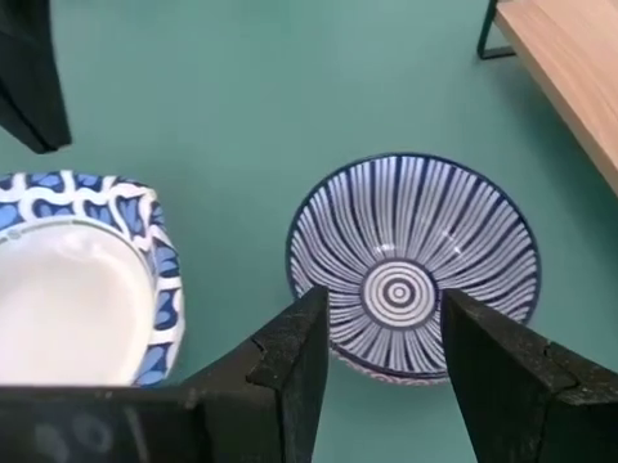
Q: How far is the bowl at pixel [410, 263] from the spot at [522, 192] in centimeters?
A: 10.4 centimeters
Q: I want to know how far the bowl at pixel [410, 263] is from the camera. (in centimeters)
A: 24.7 centimeters
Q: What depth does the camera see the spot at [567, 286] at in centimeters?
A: 24.0 centimeters
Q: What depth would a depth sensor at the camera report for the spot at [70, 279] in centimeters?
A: 26.4 centimeters
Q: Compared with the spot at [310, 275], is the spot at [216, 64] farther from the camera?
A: yes
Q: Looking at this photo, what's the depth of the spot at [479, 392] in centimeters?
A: 7.7 centimeters
